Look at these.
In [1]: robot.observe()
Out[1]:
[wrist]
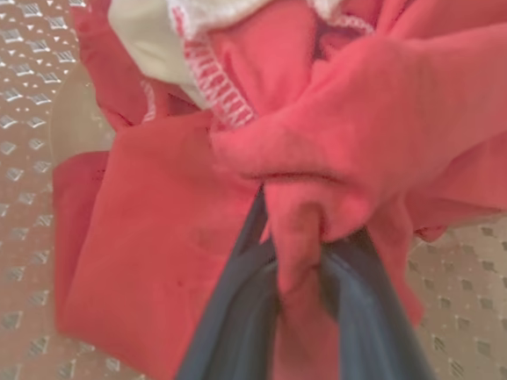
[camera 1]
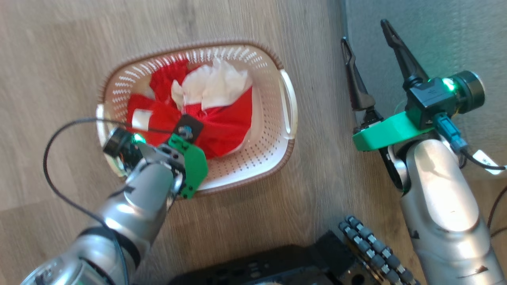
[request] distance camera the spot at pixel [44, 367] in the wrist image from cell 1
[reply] 181 mm
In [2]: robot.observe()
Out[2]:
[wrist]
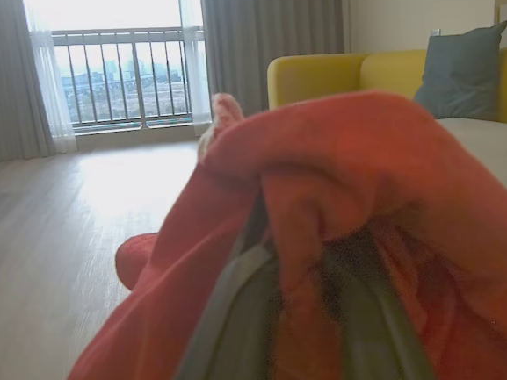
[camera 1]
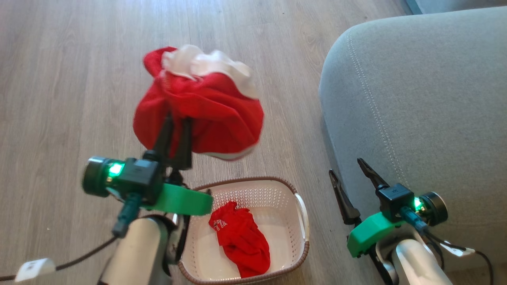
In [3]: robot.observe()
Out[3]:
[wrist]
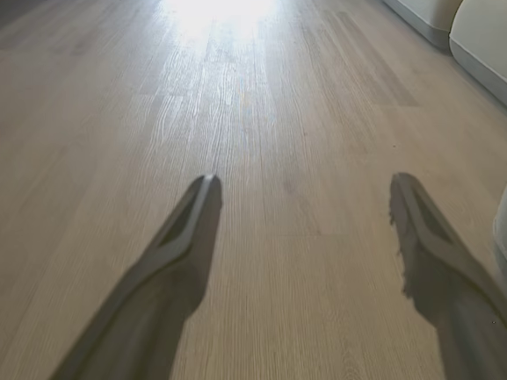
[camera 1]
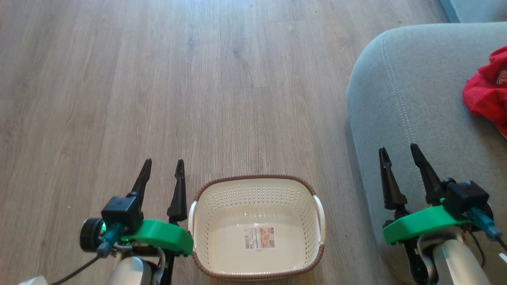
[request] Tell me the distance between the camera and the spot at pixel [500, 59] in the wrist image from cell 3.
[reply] 1276 mm
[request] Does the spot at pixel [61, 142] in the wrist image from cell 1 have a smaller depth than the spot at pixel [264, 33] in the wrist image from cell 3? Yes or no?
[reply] yes
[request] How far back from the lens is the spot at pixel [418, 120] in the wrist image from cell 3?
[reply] 1237 mm
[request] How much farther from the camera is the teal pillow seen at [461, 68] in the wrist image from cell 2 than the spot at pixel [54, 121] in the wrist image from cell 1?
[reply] 1506 mm
